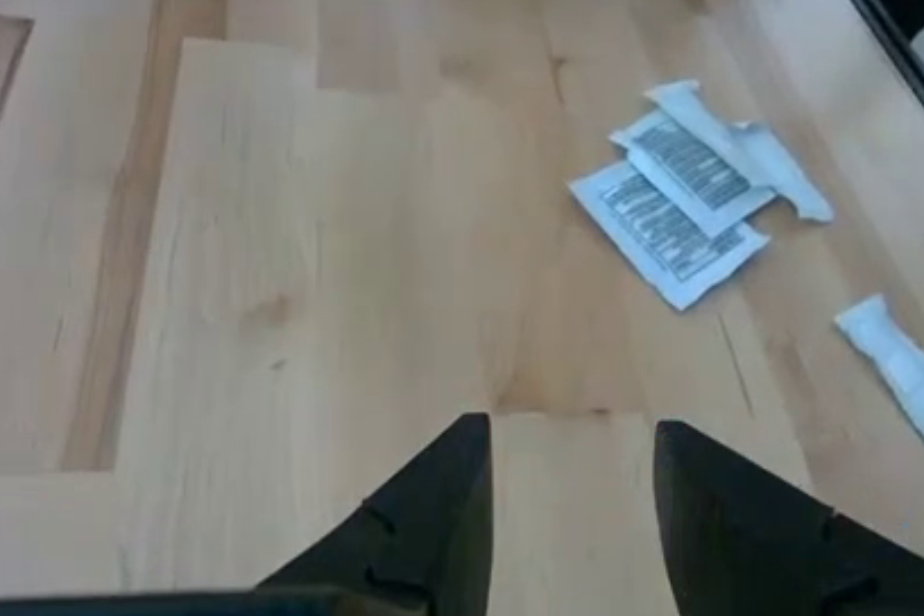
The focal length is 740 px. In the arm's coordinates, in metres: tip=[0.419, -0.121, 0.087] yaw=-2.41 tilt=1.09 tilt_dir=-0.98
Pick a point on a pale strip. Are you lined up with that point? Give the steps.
Pale strip: pixel (911, 379)
Spot straight below the gripper: (479, 613)
Offset right in the image ≈ 0.137 m
Offset up in the image ≈ 0.082 m
Image right, in the arm's axes = (cos(yaw), sin(yaw)) = (cos(-2.41), sin(-2.41)) = (-0.744, -0.668)
Image up, in the arm's axes = (-sin(yaw), cos(yaw)) = (0.668, -0.744)
Move = offset right × image right + offset up × image up = 0.137 × (-0.744, -0.668) + 0.082 × (0.668, -0.744) = (-0.047, -0.153) m
New position = tip + move = (0.419, -0.121) + (-0.047, -0.153) = (0.372, -0.274) m
Distance to move = √((-0.047)² + (-0.153)²) = 0.160 m
Lined up (within 0.02 m)? 0.160 ≥ 0.02, so no
